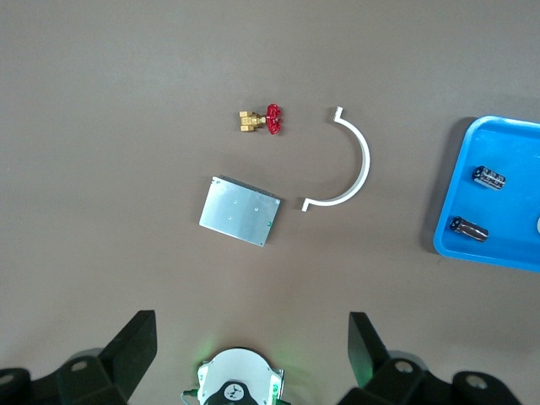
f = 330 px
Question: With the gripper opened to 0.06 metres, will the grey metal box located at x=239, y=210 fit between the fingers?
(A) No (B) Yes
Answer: A

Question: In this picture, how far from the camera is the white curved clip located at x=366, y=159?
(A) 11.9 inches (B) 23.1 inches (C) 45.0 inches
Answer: B

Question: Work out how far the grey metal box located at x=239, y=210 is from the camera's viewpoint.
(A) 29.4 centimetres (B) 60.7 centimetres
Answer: B

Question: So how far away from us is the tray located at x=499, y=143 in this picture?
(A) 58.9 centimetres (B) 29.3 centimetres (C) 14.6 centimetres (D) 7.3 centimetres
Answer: A

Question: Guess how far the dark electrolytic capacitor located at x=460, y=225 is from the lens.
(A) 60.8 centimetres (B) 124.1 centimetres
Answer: A

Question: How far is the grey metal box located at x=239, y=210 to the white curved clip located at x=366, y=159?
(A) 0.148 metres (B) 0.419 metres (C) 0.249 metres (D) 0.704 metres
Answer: C

